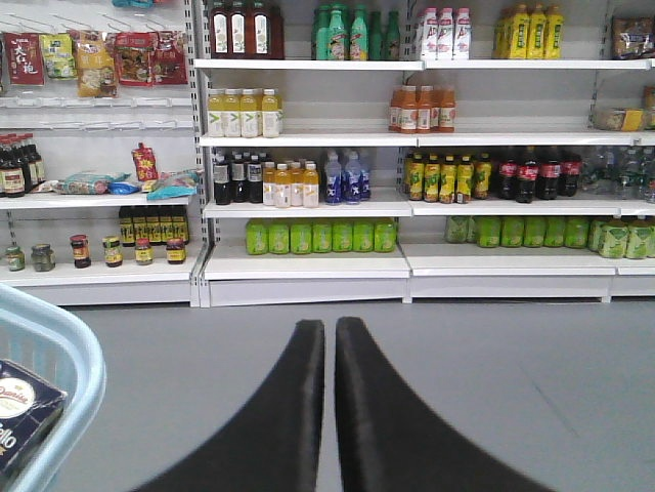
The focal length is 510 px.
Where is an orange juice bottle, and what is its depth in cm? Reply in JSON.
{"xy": [407, 105], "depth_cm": 211.3}
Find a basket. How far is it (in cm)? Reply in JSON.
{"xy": [44, 338], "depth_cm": 30.9}
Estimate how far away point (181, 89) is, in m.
2.239
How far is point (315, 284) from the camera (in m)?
2.159
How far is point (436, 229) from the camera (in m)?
2.437
